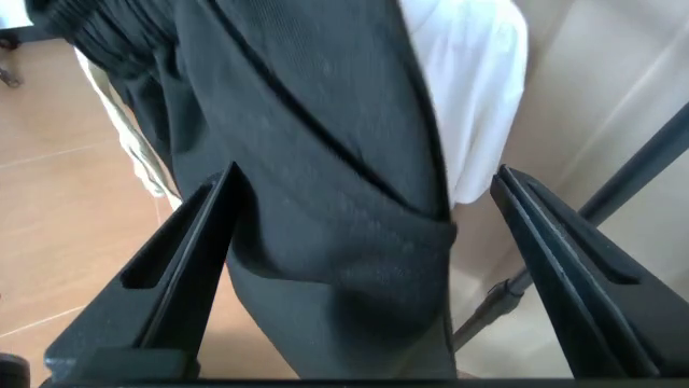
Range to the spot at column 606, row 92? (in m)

It's roughly 0.47 meters from the lens.

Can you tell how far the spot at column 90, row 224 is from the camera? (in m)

1.40 meters from the camera.

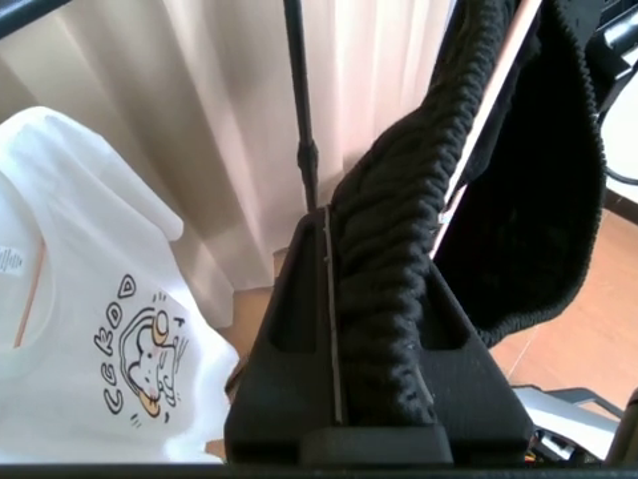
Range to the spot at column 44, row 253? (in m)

It's roughly 0.42 meters from the lens.

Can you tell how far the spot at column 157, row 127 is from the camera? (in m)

0.77 meters from the camera.

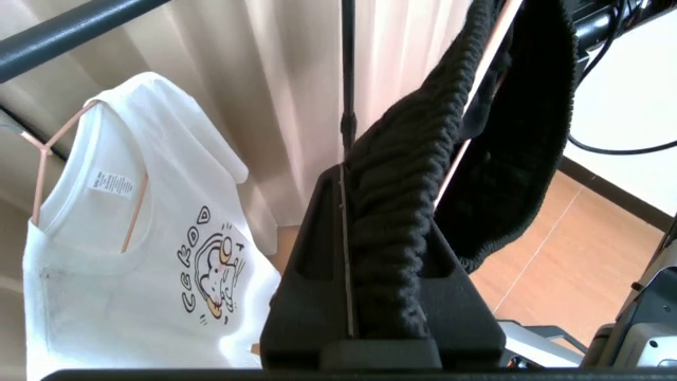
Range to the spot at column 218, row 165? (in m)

It's roughly 0.66 meters from the lens.

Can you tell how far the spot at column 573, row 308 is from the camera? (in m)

1.29 meters from the camera.

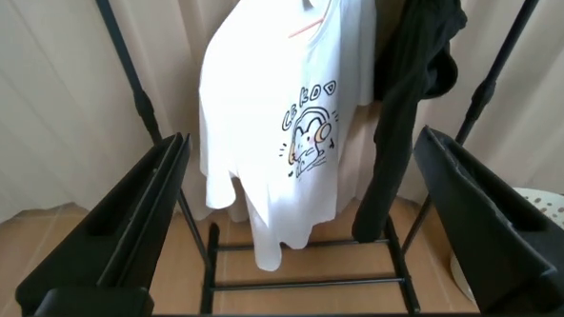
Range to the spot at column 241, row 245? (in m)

It's roughly 1.33 meters from the lens.

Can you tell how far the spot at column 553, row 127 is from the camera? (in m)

1.08 meters from the camera.

